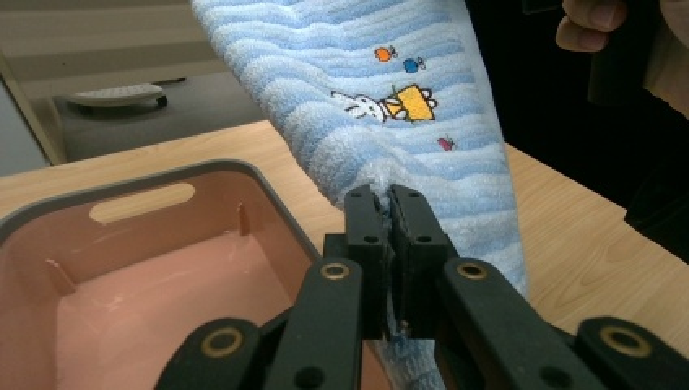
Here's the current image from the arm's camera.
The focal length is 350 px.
Checking: how far is the spot at pixel [78, 200] from my camera right now? (in cm) Roughly is fine. Return JSON.
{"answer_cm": 28}
Give the depth of the spot at pixel [228, 73] relative to the camera. (in cm) Roughly is fine. Return JSON.
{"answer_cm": 217}
the camera and the spot at pixel [316, 199] more than 20 cm apart? Return JSON.
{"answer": true}
Compared with the spot at pixel [143, 314], is the spot at pixel [207, 77] closer to the camera? Return JSON.
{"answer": false}
